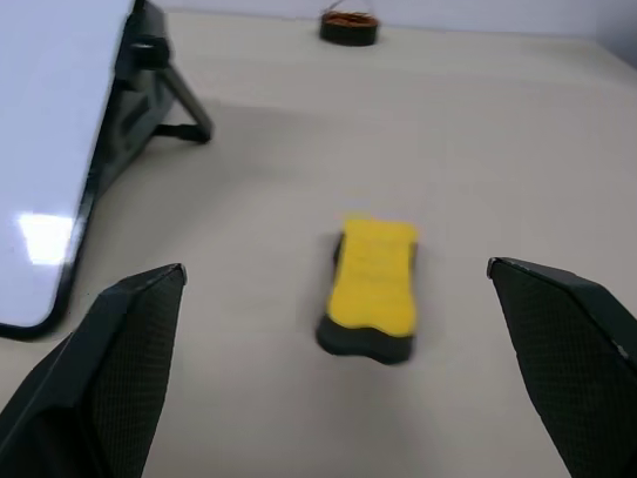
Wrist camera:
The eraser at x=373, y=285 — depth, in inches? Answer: 7.7
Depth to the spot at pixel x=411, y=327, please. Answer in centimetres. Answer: 18.2
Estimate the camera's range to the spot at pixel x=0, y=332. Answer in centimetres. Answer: 17.1
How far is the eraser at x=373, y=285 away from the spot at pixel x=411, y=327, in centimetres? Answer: 2.4
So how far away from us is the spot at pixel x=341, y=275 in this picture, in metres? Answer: 0.198
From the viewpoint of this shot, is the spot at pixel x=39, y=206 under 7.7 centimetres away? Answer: No
